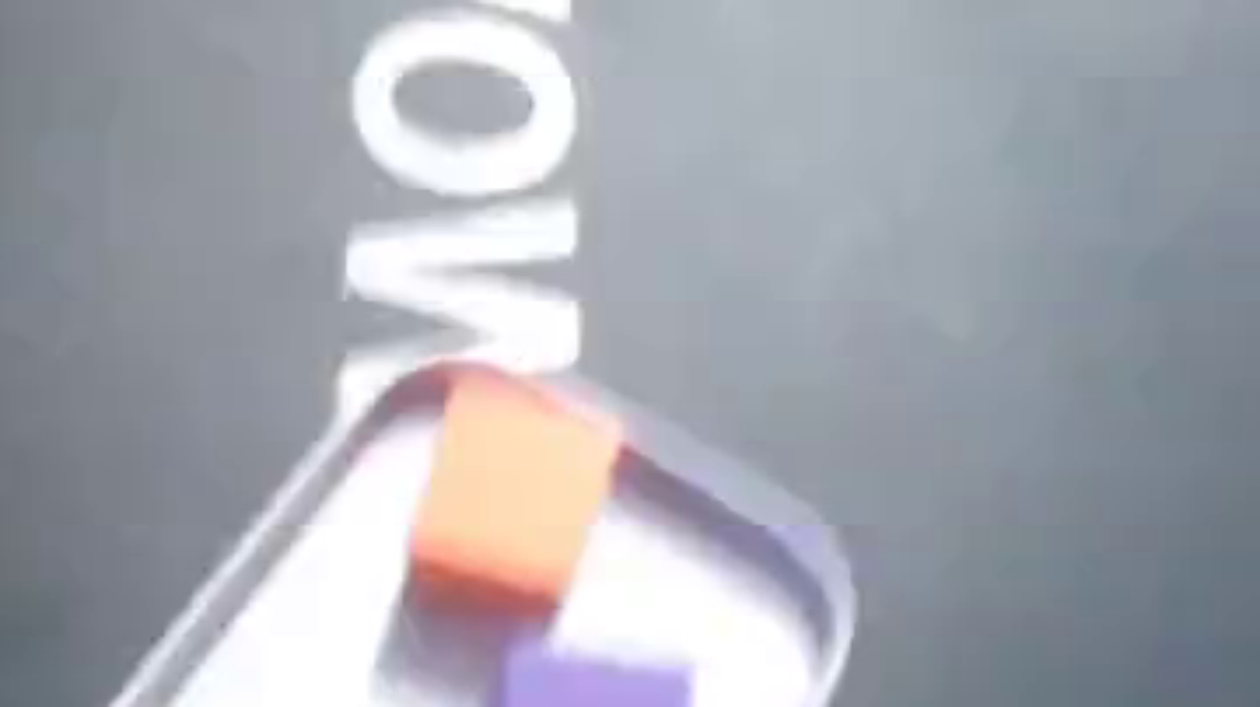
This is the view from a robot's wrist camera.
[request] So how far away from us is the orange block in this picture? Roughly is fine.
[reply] 163 mm.
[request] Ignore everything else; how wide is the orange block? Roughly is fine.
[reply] Just about 22 mm.
